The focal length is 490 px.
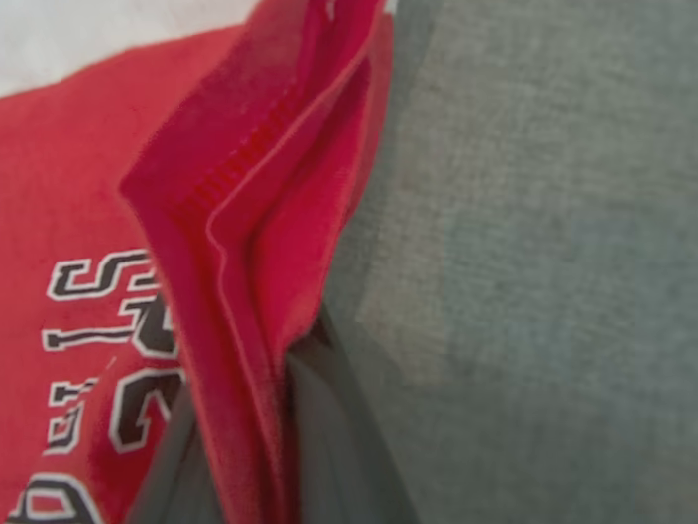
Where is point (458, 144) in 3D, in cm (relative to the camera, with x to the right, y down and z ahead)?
(2.3, -2.5, 11.0)

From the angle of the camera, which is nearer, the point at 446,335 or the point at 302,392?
the point at 302,392

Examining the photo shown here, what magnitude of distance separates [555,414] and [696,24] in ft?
0.275

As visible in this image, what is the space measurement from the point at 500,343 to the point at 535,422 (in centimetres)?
1.7

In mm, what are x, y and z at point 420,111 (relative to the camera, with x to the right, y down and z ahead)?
(15, -33, 111)

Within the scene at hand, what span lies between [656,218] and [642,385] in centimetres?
3.3

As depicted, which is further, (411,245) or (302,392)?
(411,245)

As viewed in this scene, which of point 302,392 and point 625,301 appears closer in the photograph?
point 302,392

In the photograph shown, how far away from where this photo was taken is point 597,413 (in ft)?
0.352

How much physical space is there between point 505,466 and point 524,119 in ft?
0.234

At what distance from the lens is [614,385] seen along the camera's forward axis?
0.107 m

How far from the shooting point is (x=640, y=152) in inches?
4.26

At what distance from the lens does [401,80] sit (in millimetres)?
111

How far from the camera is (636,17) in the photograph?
0.109 metres

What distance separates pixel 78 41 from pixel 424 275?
100 mm

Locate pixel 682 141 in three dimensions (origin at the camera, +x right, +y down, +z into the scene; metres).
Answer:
(0.065, -0.024, 0.108)

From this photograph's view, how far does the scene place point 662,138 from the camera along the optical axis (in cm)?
10.8

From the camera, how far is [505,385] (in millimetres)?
108

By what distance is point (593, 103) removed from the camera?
4.29 inches

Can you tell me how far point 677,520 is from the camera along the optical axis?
0.106m

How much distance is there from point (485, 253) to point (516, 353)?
0.069 feet
